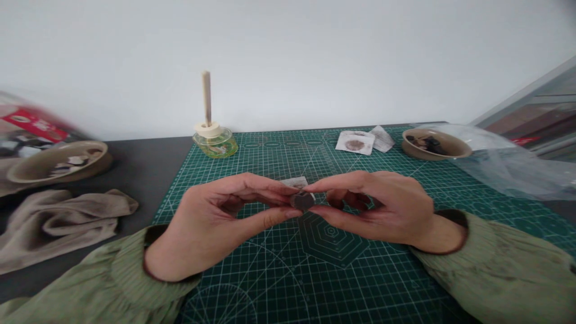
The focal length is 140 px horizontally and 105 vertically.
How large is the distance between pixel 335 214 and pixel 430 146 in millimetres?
340

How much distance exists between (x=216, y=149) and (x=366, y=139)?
31.6cm

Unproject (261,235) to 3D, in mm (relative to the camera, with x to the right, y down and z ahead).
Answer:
(-32, 129, 188)

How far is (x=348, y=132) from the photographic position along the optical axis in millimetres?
333

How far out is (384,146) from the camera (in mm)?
308

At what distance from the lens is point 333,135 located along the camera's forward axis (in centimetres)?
35.5

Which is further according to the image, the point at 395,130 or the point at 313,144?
the point at 395,130

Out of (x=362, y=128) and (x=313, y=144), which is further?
(x=362, y=128)

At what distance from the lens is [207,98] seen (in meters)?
0.191

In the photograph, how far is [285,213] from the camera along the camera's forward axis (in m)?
0.126

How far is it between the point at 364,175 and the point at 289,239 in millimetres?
154

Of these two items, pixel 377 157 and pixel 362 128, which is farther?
pixel 362 128

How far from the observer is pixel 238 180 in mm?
125

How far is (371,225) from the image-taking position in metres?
0.124

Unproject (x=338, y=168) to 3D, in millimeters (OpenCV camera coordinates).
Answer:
(103, 15, 275)

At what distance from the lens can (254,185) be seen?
0.126 metres

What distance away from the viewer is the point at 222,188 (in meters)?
0.122

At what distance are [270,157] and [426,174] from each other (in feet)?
0.986

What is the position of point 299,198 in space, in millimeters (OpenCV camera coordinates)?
(12, 42, 124)

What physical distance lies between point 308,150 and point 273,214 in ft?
0.721

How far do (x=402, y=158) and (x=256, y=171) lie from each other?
307mm
